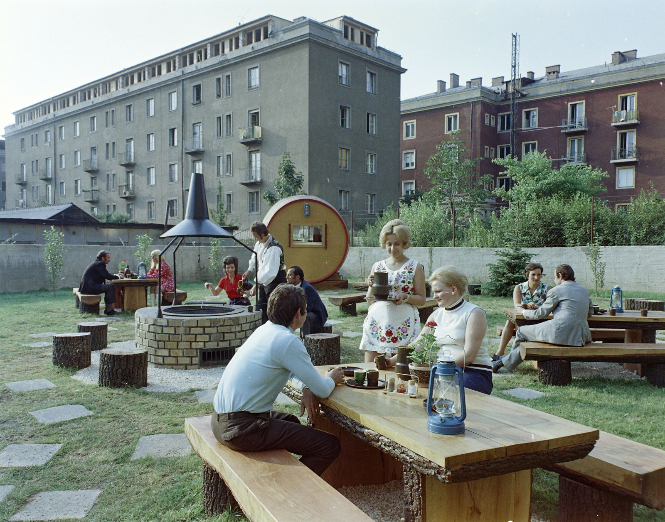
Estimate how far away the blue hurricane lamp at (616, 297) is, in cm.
698.4
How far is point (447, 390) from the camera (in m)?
2.350
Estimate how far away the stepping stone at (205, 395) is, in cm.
535.2
